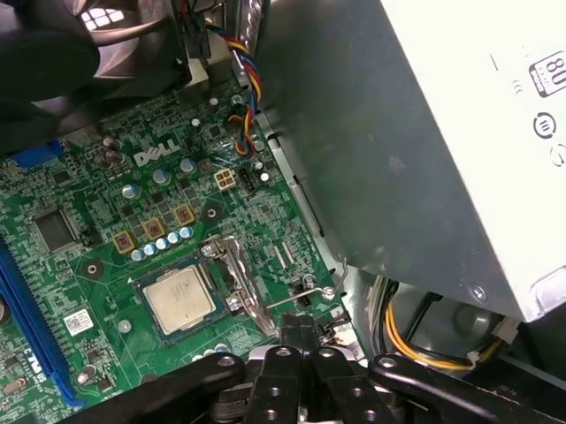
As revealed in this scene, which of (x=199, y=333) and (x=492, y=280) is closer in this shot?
(x=492, y=280)

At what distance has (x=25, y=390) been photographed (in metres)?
0.19

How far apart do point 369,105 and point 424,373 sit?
0.264 ft

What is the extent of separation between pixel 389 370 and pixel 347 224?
0.09 metres

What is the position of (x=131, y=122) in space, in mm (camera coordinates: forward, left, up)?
(206, 89, 57)

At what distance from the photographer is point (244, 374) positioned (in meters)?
0.10

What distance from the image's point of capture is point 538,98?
0.09 metres

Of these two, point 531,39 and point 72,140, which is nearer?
point 531,39

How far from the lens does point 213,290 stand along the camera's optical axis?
0.21 metres

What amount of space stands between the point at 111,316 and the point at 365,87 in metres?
0.18

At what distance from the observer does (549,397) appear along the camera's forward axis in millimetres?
194

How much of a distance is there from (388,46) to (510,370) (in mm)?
231

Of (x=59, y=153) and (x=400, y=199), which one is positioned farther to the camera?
(x=59, y=153)

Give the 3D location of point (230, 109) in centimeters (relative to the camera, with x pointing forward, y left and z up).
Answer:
(21.5, 3.1, 6.8)

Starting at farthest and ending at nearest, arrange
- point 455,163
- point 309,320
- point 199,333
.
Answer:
point 199,333
point 309,320
point 455,163

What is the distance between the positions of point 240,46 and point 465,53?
3.43 inches

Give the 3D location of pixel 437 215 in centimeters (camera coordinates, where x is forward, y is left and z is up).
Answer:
(9.9, -4.4, 0.1)

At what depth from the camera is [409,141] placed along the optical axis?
9.5 cm

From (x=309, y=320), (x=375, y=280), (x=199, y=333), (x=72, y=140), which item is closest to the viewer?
(x=309, y=320)

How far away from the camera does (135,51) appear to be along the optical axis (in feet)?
0.47

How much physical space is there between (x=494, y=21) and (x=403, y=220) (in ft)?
0.20

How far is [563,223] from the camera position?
85mm

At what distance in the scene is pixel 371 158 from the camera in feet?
0.39
